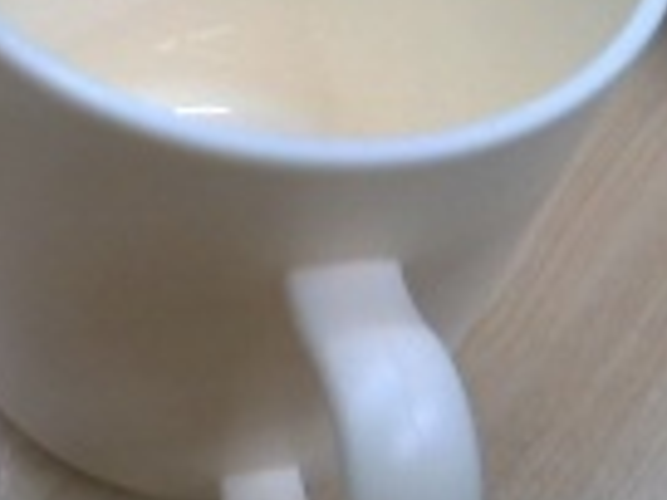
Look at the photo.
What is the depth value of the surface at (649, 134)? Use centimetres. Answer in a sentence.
From where the picture was taken, the surface at (649, 134) is about 22.3 cm away.
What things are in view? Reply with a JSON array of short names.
["white mug", "wood-grain surface"]
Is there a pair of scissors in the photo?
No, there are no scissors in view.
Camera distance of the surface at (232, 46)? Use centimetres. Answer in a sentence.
From where the picture was taken, the surface at (232, 46) is about 18.0 cm away.
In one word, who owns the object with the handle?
Unknown
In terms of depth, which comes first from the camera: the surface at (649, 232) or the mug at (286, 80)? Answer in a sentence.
The nearer to the camera, of the surface at (649, 232) and the mug at (286, 80), is the mug at (286, 80).
